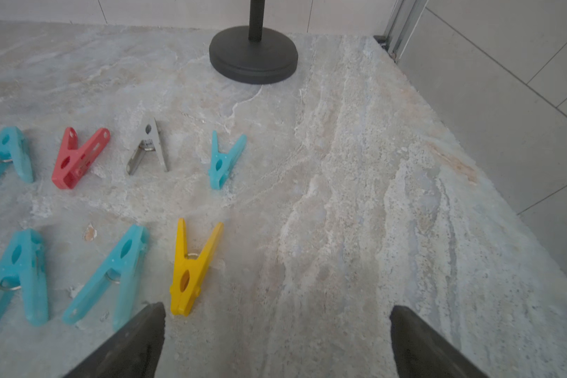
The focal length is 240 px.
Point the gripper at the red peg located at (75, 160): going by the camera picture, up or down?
up
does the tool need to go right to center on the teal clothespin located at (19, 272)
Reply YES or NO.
NO
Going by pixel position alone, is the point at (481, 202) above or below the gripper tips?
above
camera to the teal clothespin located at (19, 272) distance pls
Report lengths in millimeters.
131mm
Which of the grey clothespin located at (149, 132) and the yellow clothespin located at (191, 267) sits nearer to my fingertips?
the yellow clothespin
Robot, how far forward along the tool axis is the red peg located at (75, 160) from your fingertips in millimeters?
100mm
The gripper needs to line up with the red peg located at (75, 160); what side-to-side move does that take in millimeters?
left by 152mm
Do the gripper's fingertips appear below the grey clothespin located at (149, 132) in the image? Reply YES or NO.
YES
